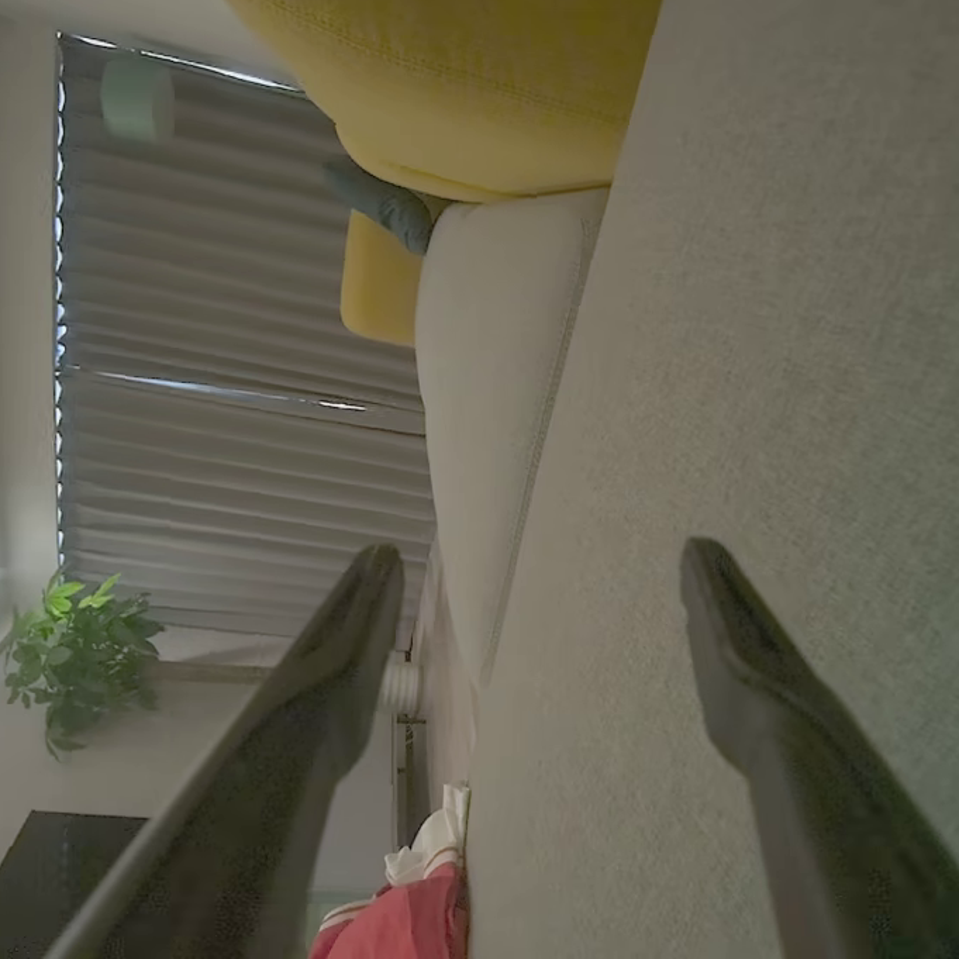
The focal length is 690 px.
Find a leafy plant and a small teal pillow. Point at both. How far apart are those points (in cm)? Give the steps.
Leafy plant: at (83, 651), depth ~ 317.4 cm
Small teal pillow: at (409, 217), depth ~ 229.0 cm
Gap across the image ~ 232.8 cm
Depth gap = 317.4 - 229.0 = 88.4 cm
Total distance = sqrt(gap across the image**2 + depth gap**2) = sqrt(232.8**2 + 88.4**2) = 249.0 cm
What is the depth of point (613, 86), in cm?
50.1
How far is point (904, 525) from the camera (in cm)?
14.7
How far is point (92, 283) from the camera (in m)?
3.441
